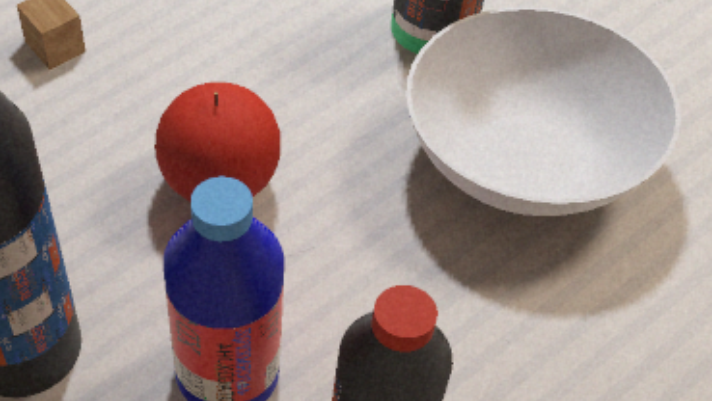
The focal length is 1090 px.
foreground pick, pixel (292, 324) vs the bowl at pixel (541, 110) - Pixel (292, 324).
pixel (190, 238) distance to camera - 0.539m.
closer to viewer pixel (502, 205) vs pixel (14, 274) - Pixel (14, 274).
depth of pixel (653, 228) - 0.747m.
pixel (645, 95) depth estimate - 0.765m.
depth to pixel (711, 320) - 0.705m.
